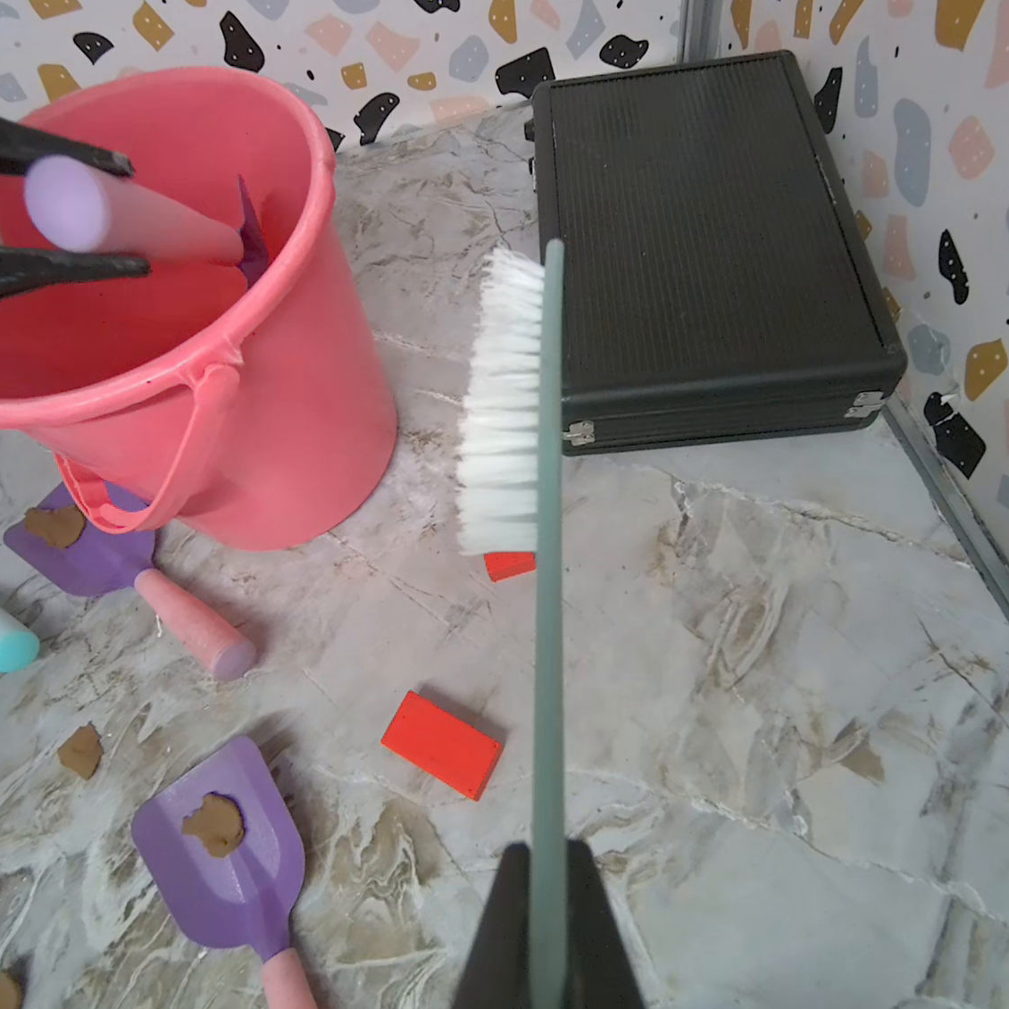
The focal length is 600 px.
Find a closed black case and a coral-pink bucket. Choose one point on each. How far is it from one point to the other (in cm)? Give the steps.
Closed black case: pixel (704, 230), depth ≈ 39.1 cm
Coral-pink bucket: pixel (279, 446), depth ≈ 30.6 cm
Gap across the image ≈ 27.7 cm
Depth gap = 39.1 − 30.6 = 8.5 cm
Total distance = √(gap across the image² + depth gap²) = √(27.7² + 8.5²) = 29.0 cm
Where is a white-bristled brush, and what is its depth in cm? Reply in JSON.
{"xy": [505, 399], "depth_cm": 12.1}
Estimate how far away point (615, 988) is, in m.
0.066
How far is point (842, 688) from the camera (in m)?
0.326
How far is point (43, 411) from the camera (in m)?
0.225
